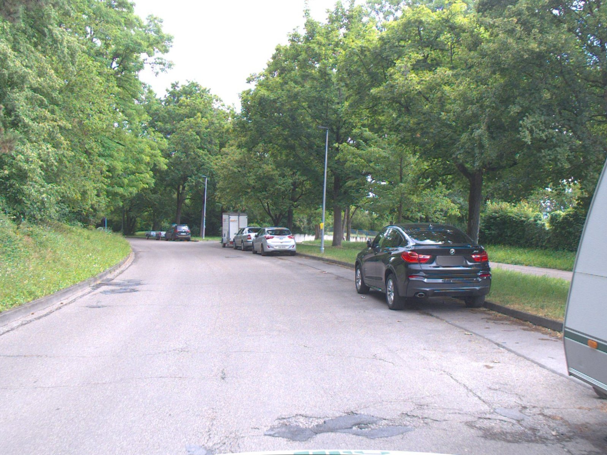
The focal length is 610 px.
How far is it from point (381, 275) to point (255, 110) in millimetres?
20642

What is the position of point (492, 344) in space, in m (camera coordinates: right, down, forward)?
(2.54, 1.50, 8.20)

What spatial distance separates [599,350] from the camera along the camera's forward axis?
4500mm

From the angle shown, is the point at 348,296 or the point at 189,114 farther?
the point at 189,114

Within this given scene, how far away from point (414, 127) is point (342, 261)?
10794 mm

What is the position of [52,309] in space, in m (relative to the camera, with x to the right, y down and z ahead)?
(-4.69, 1.46, 11.49)

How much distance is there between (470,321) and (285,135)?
90.8 feet

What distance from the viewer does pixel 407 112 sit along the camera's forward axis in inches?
758

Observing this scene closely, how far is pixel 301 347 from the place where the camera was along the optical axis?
7.84 meters

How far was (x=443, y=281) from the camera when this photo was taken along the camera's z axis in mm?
11065

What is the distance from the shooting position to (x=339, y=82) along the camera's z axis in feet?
60.6

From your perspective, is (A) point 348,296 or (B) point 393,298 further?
(A) point 348,296

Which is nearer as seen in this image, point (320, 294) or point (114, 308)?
point (114, 308)

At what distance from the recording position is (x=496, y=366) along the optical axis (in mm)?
6838

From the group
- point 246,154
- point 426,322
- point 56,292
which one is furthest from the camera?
point 246,154

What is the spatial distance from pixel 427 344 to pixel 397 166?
55.7 ft

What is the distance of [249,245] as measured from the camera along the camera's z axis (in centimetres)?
3781

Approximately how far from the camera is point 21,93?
1718cm

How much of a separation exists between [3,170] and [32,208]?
4.00 feet

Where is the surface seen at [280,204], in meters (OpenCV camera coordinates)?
(-1.56, -1.52, 41.65)

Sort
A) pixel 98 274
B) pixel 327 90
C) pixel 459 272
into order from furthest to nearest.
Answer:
pixel 327 90
pixel 98 274
pixel 459 272

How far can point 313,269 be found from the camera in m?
23.3

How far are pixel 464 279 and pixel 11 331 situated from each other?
7.58 m
